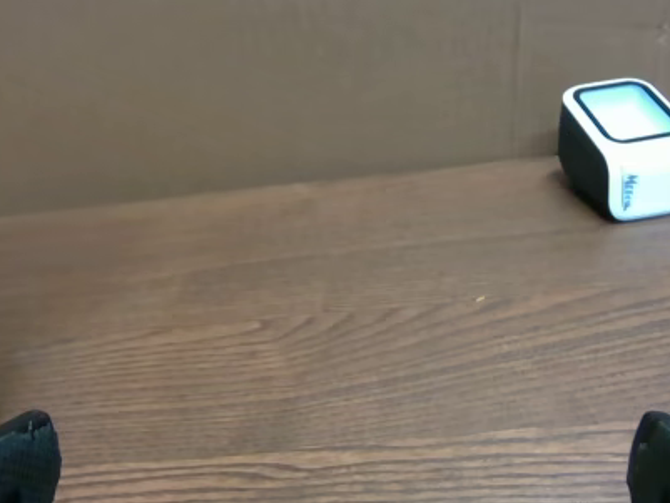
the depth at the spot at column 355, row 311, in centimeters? 40.1 centimeters
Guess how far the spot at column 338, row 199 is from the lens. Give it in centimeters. 57.0 centimeters
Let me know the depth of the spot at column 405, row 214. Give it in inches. 20.6 inches
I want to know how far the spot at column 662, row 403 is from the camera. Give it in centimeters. 29.6 centimeters
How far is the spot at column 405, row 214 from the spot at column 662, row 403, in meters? 0.280 meters
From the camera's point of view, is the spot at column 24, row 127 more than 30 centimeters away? Yes
